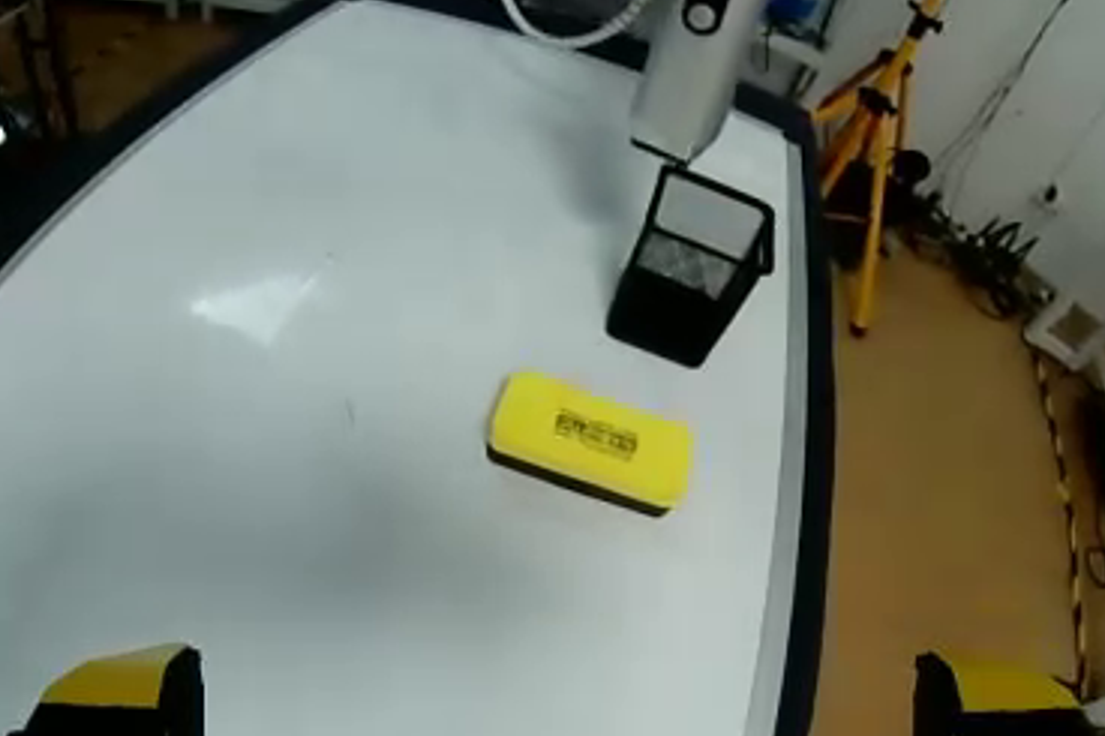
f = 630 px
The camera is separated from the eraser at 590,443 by 34 cm.
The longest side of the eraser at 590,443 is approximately 11 cm.
